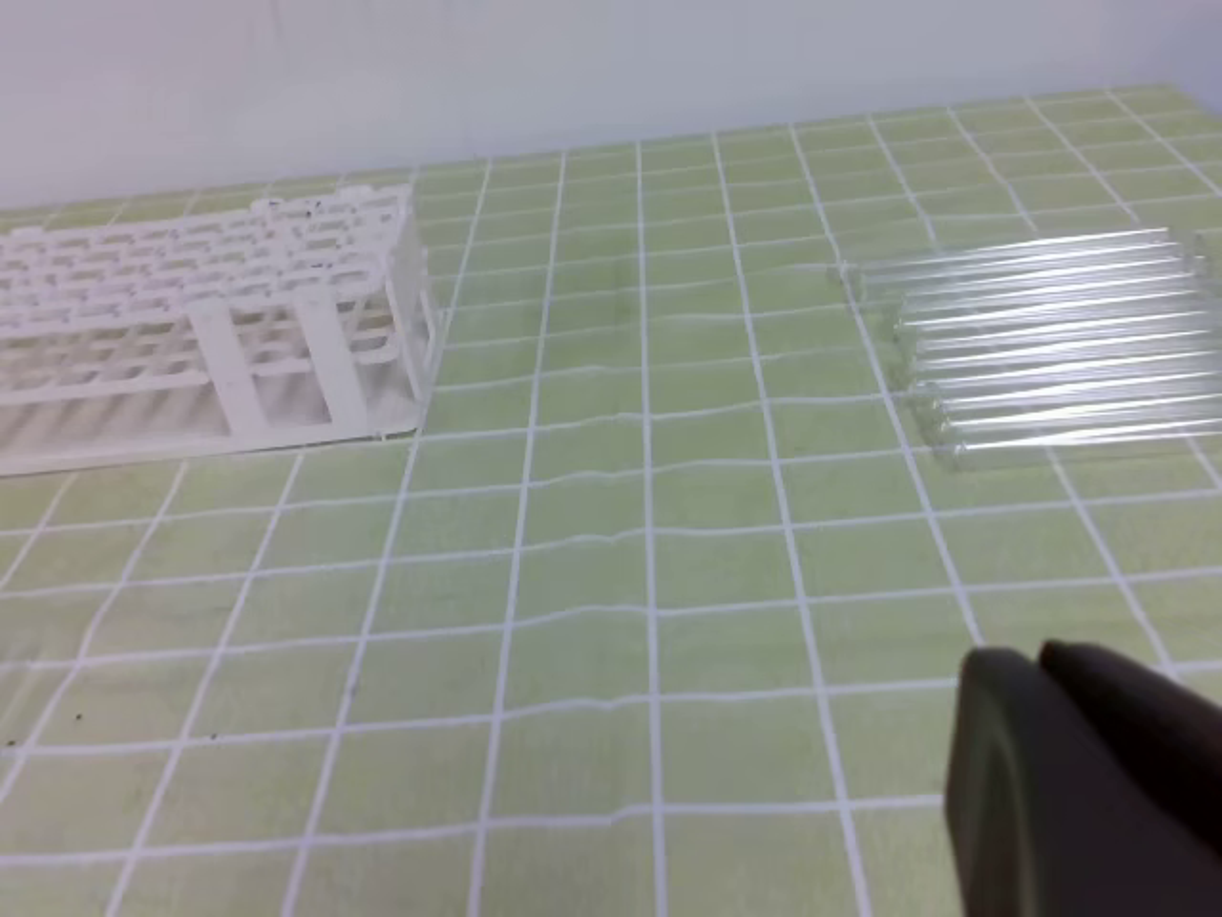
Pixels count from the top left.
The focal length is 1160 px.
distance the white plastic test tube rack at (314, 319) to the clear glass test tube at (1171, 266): 365 millimetres
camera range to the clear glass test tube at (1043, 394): 439 millimetres
